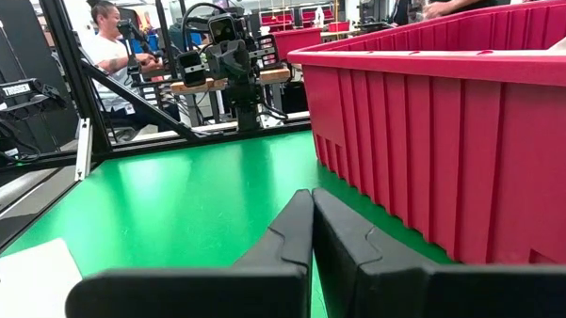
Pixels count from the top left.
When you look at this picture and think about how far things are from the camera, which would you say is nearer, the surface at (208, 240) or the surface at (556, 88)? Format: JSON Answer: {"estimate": "surface at (556, 88)"}
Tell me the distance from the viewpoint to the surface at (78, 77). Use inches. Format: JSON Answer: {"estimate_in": 26.7}
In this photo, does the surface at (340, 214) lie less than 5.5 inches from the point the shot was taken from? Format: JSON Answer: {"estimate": true}
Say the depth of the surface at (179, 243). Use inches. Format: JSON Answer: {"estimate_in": 16.1}
